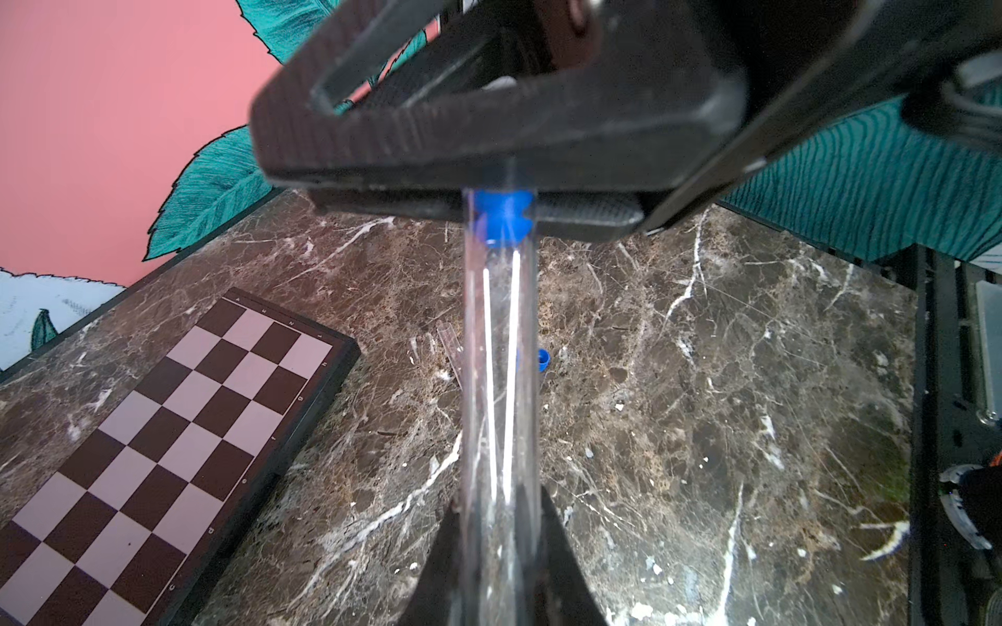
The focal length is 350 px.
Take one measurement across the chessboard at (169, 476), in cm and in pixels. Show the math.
True size ≈ 14.4 cm
Edges: (96, 430), (248, 527)
Apparent size = sqrt((248 - 96)^2 + (527 - 430)^2) = 180 px
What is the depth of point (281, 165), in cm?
6.8
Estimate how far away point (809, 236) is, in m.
0.513
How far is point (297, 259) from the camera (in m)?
0.407
